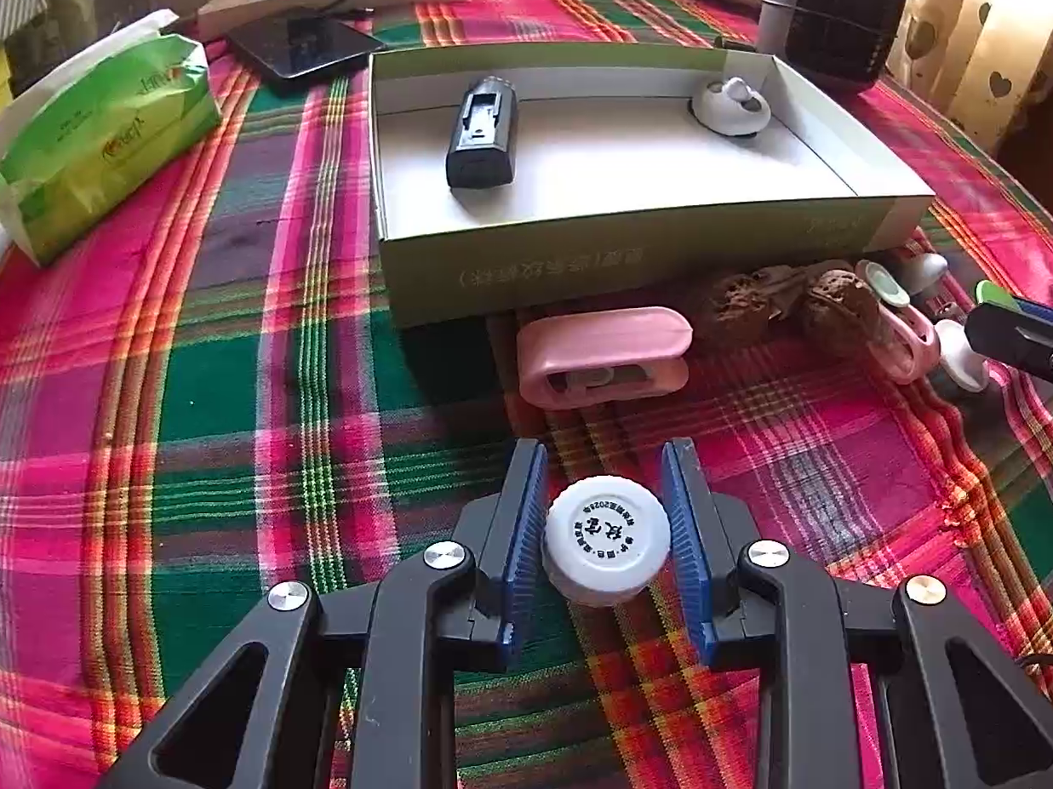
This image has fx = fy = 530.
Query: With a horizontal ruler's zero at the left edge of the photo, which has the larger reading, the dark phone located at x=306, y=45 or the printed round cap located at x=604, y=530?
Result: The printed round cap
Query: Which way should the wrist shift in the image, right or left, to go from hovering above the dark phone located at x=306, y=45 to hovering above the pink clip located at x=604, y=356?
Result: Right
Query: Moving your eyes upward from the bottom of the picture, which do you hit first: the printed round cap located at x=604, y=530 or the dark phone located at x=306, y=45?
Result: The printed round cap
